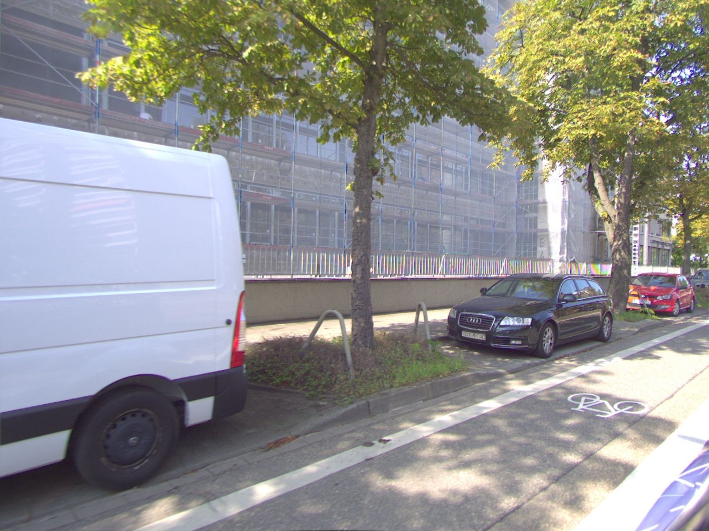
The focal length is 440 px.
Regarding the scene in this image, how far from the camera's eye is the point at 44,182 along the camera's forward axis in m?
2.68

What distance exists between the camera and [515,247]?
106ft

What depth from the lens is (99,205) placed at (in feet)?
9.51

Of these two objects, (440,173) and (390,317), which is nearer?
(390,317)

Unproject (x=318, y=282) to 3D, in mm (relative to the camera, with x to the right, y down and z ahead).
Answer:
(-864, 395, 10506)

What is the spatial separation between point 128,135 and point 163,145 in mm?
248

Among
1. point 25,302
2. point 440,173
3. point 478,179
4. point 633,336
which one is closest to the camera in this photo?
point 25,302

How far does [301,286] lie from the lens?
1016 cm

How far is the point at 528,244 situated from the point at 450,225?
8412 mm

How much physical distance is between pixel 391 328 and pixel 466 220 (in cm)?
2026

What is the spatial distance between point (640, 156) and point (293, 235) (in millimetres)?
12617

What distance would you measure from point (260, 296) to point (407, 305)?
16.1 feet

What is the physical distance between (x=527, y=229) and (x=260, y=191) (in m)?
21.7

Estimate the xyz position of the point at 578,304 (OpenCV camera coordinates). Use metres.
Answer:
(4.28, 0.72, 8.65)

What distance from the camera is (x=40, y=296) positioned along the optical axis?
8.56 feet

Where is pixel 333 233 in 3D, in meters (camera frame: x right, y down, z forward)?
(-0.97, -1.43, 20.62)

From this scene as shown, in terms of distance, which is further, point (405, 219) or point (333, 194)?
point (405, 219)

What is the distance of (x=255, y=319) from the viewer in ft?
30.6

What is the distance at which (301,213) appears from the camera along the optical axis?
19.3m

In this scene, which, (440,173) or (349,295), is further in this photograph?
(440,173)

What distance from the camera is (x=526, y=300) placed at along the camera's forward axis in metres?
8.19

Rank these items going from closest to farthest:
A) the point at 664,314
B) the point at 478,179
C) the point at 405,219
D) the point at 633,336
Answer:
the point at 633,336 → the point at 664,314 → the point at 405,219 → the point at 478,179

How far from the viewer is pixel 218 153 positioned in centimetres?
356
